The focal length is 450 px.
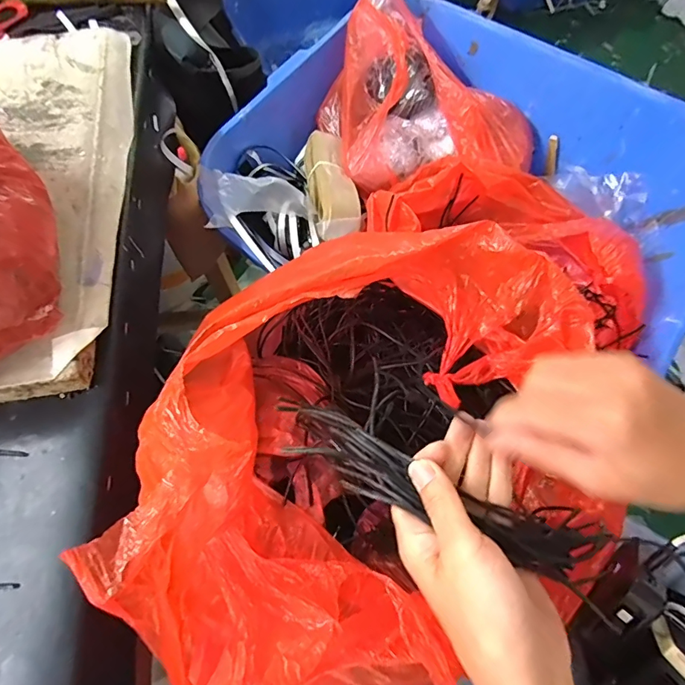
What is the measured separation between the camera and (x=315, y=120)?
0.667m

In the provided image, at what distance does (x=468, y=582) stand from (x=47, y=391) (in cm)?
30.4

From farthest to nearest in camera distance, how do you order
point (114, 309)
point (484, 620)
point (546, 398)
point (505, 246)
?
point (505, 246), point (114, 309), point (546, 398), point (484, 620)

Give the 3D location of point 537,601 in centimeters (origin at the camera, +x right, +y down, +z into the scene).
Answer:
(9.8, 13.0, 22.5)

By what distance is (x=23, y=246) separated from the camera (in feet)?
0.950

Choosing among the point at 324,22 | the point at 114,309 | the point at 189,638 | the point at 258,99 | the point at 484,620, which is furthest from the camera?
the point at 324,22

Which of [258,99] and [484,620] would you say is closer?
[484,620]

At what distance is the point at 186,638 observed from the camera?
10.23 inches

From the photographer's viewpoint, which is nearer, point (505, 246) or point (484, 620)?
point (484, 620)

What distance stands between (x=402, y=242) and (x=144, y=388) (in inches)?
9.97

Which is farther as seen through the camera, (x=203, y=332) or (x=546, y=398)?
(x=203, y=332)

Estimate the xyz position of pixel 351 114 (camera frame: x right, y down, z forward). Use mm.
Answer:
(12, -324, 637)

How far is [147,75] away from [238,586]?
1.738 ft

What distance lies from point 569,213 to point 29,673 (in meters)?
0.695

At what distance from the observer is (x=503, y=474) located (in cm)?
27.1

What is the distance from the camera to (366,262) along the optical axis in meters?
0.371

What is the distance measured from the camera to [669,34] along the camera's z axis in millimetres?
1640

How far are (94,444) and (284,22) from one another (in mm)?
1765

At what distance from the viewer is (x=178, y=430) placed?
10.09 inches

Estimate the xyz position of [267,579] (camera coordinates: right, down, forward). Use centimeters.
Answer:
(-4.5, 14.1, 26.6)

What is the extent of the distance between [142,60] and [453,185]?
1.315 feet

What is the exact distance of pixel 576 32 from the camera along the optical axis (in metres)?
1.654

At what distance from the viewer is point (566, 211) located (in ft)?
1.979
